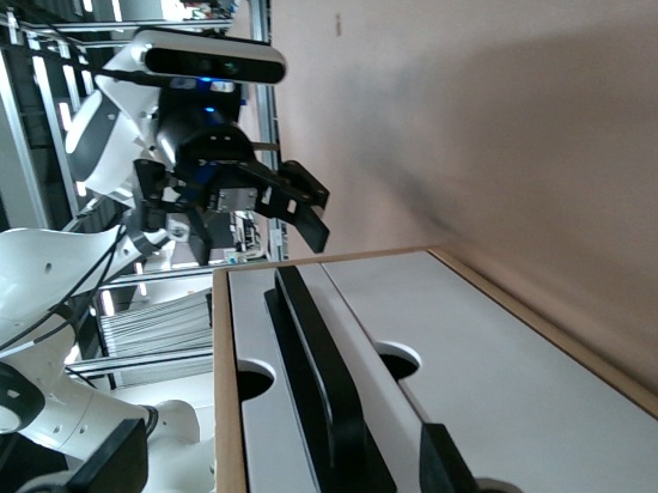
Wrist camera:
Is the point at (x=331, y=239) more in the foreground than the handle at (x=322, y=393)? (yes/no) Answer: no
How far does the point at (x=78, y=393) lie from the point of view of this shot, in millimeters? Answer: Somewhere near 655 millimeters.
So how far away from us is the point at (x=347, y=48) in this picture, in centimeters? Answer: It's roughly 63.2 centimeters from the lens.
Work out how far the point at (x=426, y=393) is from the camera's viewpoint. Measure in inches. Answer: I'd estimate 8.5 inches.
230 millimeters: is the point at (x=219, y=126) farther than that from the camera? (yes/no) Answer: yes
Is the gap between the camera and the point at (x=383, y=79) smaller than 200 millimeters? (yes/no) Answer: no
